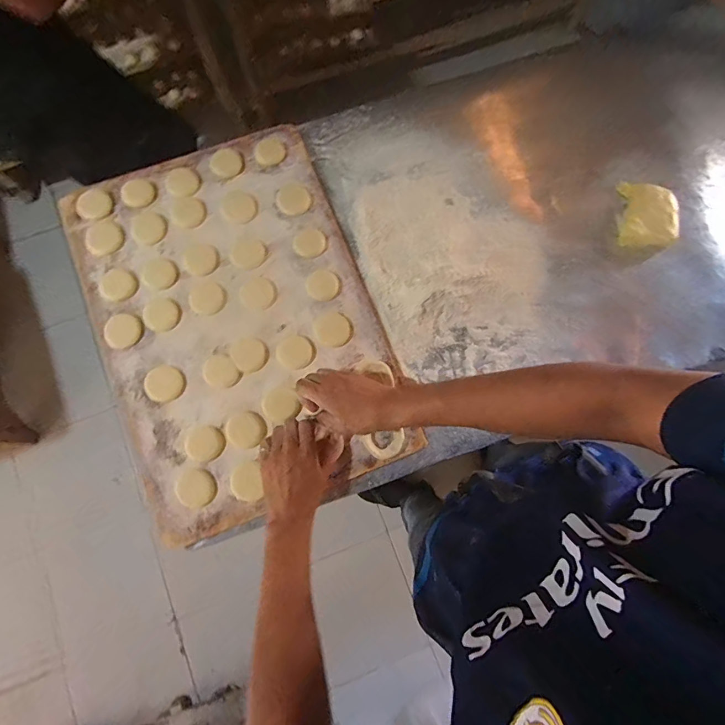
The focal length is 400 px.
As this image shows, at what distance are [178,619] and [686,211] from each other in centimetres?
182.3

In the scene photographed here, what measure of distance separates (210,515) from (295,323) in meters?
0.318

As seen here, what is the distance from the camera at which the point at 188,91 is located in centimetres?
146.0

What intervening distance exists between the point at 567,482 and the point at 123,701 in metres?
1.665

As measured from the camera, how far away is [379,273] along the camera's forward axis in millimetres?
662

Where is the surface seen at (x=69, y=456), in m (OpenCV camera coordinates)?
(-1.129, 0.361, 1.547)

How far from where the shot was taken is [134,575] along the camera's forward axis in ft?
4.748

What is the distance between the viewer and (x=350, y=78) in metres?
1.573

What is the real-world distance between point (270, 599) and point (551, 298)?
60.6 centimetres

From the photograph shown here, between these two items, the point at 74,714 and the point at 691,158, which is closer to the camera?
the point at 691,158

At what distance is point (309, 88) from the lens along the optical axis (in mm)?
1579

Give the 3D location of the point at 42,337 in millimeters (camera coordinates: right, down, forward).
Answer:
(-1258, -99, 1578)

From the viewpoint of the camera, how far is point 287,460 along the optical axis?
0.550 metres

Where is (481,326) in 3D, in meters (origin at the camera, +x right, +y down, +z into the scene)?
(0.198, -0.059, 0.668)

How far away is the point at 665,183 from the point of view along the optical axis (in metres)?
0.738

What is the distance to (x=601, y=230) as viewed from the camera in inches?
27.56

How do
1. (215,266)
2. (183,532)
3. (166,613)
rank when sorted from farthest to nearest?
(166,613), (215,266), (183,532)

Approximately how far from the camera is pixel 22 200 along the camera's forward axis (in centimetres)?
160.3

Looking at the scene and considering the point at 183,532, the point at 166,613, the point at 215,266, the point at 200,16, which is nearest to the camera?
the point at 183,532

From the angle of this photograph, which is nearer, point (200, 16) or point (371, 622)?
point (200, 16)

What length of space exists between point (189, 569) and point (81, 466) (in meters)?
0.595

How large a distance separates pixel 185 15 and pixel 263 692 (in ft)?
5.521
